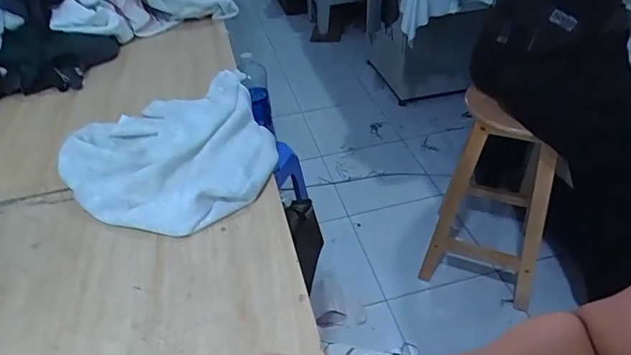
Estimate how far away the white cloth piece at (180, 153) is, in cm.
74.1
